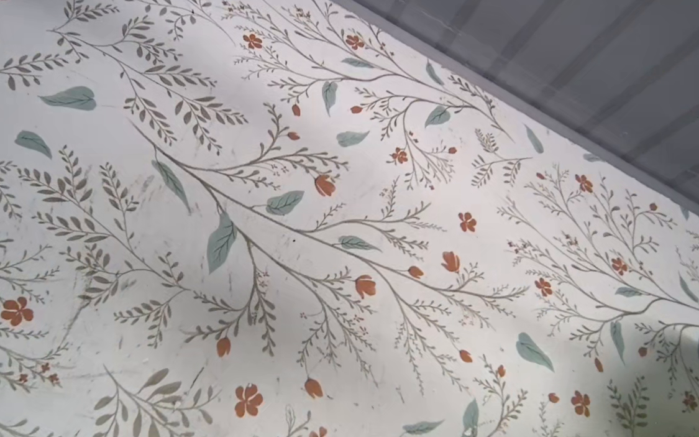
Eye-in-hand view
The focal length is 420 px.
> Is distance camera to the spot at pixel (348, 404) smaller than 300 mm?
yes
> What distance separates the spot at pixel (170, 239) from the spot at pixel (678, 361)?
about 398 mm
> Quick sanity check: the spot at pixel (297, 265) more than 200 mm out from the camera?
yes
